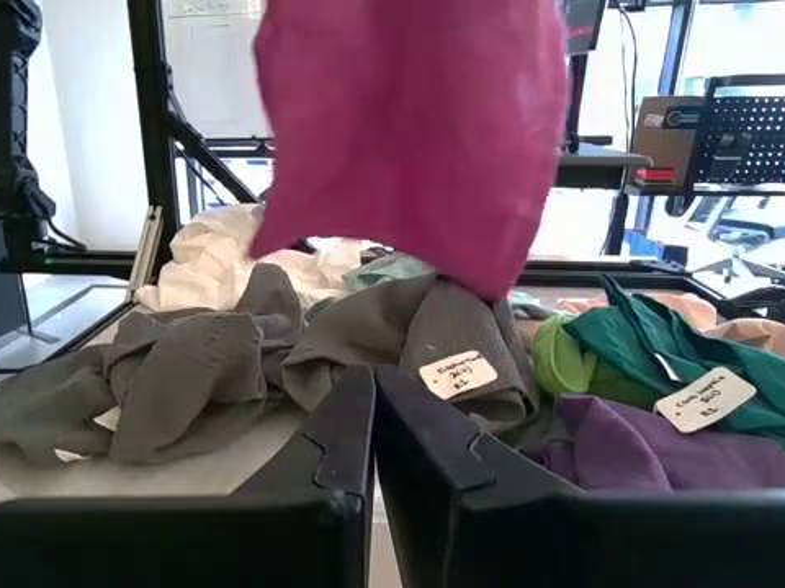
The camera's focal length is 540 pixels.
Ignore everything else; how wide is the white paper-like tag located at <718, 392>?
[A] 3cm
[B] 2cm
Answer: [A] 3cm
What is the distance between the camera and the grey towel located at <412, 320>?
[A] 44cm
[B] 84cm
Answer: [A] 44cm
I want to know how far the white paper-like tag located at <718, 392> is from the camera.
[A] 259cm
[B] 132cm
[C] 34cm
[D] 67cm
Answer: [C] 34cm
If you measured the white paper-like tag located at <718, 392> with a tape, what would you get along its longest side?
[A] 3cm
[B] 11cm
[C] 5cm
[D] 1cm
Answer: [C] 5cm
